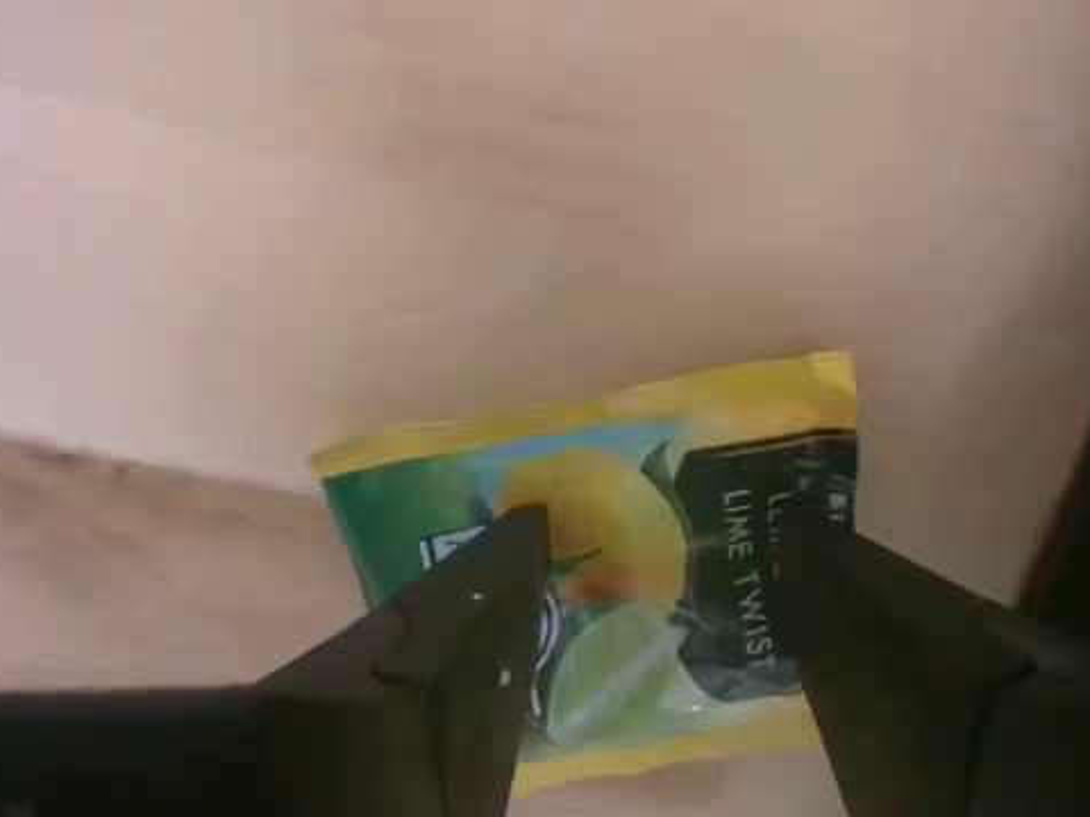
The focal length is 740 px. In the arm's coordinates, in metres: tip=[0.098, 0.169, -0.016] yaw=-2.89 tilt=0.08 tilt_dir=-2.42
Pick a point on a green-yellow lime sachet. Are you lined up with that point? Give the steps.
Green-yellow lime sachet: pixel (625, 534)
Going straight down, the gripper lands at: (667, 536)
Offset right in the picture ≈ -0.007 m
Offset up in the picture ≈ 0.003 m
Picture right, in the arm's axes = (cos(yaw), sin(yaw)) = (cos(-2.89), sin(-2.89)) = (-0.969, -0.249)
Picture up, in the arm's axes = (-sin(yaw), cos(yaw)) = (0.249, -0.969)
Move = offset right × picture right + offset up × picture up = -0.007 × (-0.969, -0.249) + 0.003 × (0.249, -0.969) = (0.008, -0.001) m
Goal = tip + move = (0.098, 0.169) + (0.008, -0.001) = (0.106, 0.168) m
Length of the move = √(0.008² + (-0.001)²) = 0.008 m
Lined up (within 0.02 m)? 0.008 < 0.02, so yes
